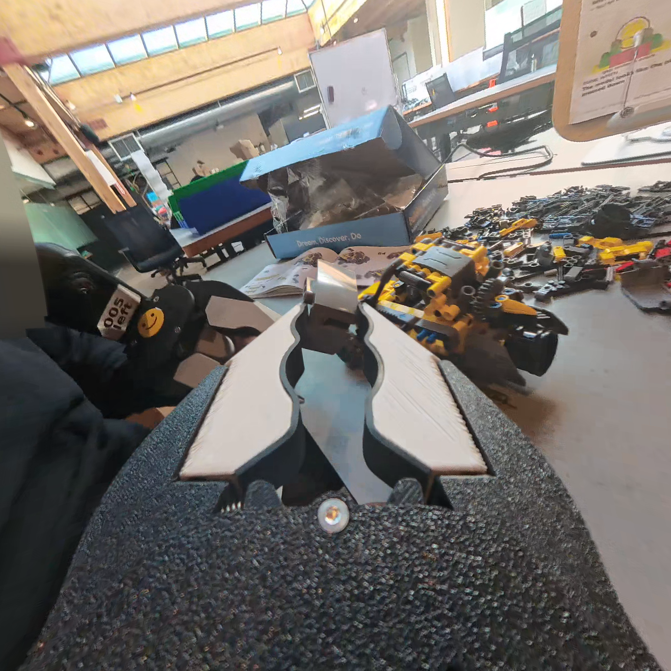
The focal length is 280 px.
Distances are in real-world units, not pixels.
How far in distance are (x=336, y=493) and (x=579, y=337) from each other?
0.692 ft

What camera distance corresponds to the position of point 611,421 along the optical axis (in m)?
0.16

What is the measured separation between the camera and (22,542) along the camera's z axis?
6.04 inches

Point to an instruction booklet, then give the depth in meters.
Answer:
(287,279), 0.465 meters

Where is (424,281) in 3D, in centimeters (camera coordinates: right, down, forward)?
(5.9, -3.6, 18.5)

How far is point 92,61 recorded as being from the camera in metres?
4.77

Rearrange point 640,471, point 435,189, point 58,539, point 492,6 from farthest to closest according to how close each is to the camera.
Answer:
point 492,6 > point 435,189 > point 58,539 > point 640,471

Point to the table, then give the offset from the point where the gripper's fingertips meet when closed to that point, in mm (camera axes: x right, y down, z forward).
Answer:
[599,399], offset (161, 53, 19)

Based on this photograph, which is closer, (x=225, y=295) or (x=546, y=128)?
(x=225, y=295)

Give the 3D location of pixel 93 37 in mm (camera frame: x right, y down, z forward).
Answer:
(-3135, -3864, 3652)

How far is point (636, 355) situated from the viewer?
18.5cm

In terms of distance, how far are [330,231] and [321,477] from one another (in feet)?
1.38

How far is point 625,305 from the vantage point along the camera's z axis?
219 millimetres

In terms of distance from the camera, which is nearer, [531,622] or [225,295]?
[531,622]

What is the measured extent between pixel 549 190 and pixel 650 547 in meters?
0.49

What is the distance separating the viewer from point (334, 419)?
0.750 feet

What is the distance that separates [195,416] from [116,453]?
0.26 m

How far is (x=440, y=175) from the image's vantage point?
52.4cm

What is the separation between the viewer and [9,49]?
3357mm

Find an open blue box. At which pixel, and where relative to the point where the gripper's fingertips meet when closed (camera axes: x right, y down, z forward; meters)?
[348,203], offset (0.025, -0.231, 0.371)
